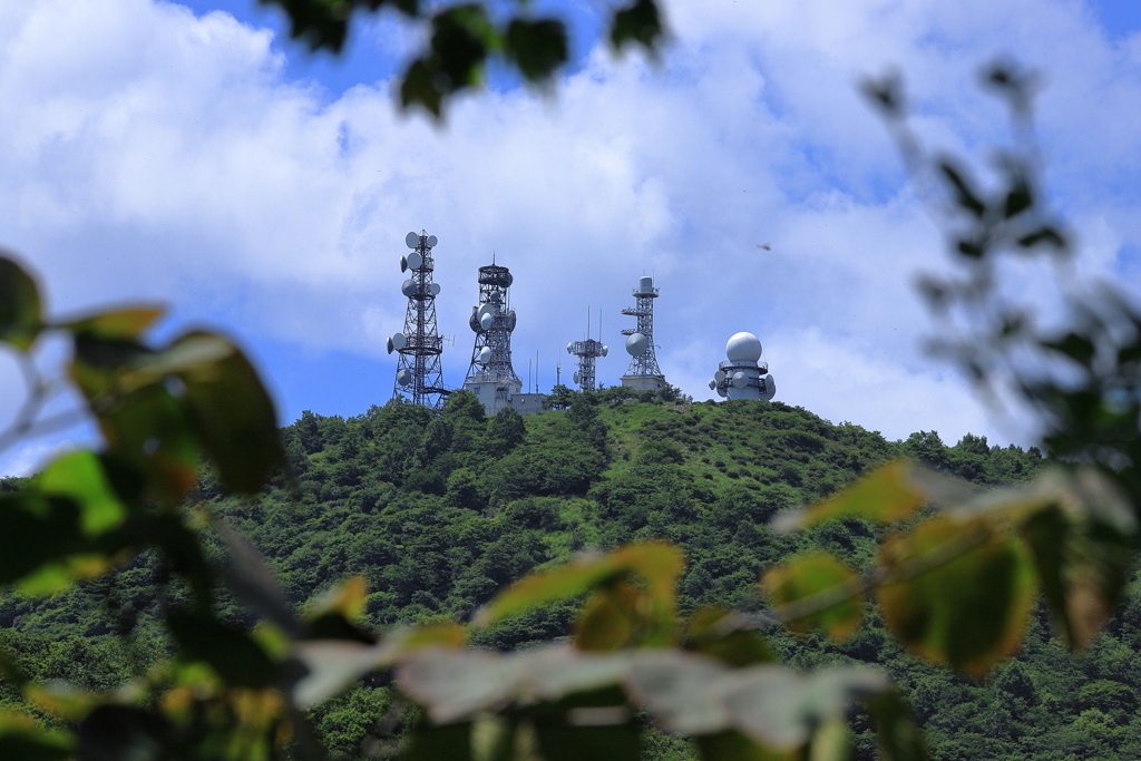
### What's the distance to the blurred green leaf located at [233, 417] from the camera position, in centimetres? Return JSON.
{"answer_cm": 59.9}

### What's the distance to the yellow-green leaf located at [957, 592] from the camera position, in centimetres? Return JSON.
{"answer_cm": 62.0}

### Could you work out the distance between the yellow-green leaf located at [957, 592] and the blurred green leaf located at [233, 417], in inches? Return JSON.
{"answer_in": 11.2}

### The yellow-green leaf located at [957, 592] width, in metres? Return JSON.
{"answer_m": 0.057}

